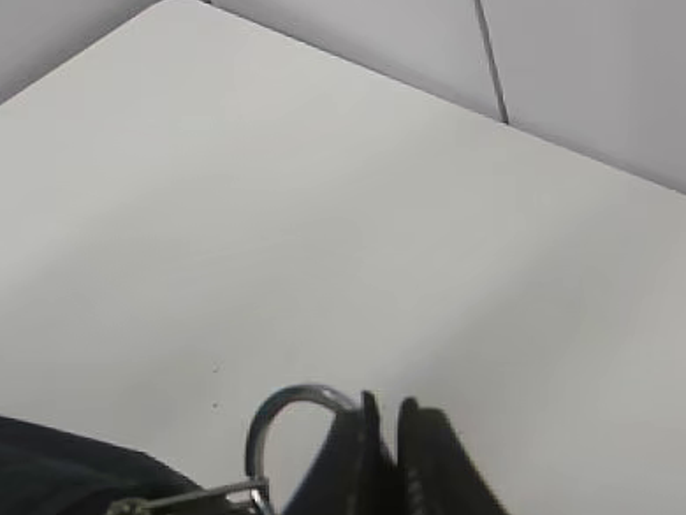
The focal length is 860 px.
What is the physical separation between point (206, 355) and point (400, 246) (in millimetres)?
114

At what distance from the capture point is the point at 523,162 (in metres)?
0.456

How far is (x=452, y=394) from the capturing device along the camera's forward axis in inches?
14.57

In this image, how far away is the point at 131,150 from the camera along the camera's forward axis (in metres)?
0.612

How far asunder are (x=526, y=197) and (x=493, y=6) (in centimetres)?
9.7

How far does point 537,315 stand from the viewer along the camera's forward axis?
383 mm

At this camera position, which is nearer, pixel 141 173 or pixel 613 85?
pixel 613 85

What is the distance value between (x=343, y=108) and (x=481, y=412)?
26.1 centimetres

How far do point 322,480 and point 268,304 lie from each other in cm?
36.1

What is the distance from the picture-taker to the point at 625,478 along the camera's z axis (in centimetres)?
31.5

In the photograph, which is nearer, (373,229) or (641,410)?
(641,410)

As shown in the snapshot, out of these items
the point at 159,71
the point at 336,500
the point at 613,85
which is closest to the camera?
the point at 336,500

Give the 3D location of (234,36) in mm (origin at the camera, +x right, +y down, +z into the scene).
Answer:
(-82, -170, 677)

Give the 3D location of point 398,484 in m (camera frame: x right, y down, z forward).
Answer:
(0.006, 0.026, 0.099)

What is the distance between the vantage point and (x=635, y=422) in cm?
32.9

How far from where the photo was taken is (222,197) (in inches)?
21.08

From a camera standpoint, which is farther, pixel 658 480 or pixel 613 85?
pixel 613 85

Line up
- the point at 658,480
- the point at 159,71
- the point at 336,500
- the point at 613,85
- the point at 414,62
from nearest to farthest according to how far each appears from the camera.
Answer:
the point at 336,500 → the point at 658,480 → the point at 613,85 → the point at 414,62 → the point at 159,71

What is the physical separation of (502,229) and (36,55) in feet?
1.537

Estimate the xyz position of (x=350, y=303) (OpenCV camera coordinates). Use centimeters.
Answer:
(0.4, 2.3, 43.2)

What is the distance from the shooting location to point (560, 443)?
1.098 feet

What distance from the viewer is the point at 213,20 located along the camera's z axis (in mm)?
709

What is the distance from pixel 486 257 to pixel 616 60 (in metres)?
0.108
